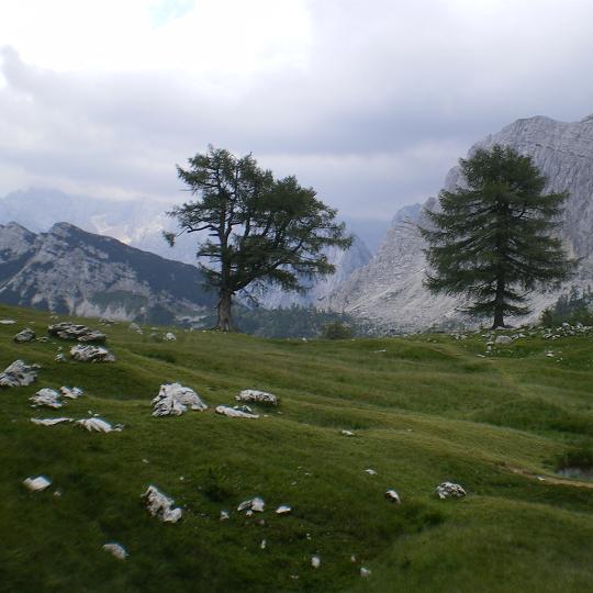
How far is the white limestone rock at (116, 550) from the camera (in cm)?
920.0
